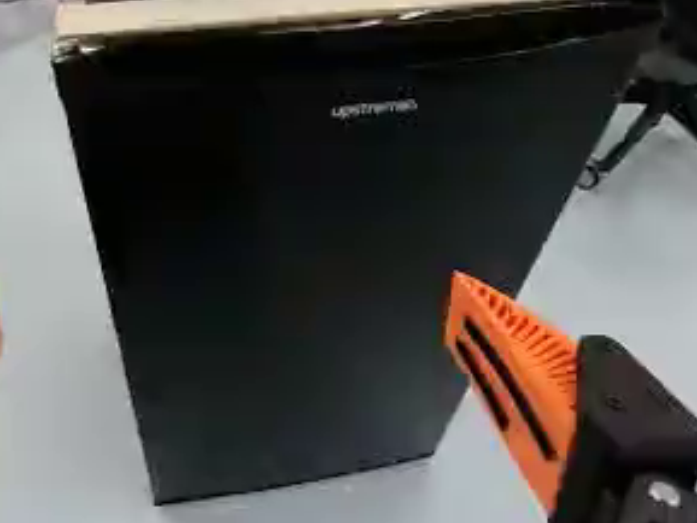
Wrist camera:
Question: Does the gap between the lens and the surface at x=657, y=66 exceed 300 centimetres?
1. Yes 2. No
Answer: 2

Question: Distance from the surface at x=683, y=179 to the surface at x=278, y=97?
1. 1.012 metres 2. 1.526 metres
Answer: 2

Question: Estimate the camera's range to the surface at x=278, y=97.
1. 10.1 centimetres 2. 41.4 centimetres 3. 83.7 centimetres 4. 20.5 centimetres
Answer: 2

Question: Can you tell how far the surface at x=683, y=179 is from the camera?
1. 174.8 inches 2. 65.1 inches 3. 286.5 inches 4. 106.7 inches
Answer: 2

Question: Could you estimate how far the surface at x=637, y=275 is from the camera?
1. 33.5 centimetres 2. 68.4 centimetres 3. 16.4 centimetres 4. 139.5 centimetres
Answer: 4

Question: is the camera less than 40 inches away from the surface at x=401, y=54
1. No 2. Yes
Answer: 2

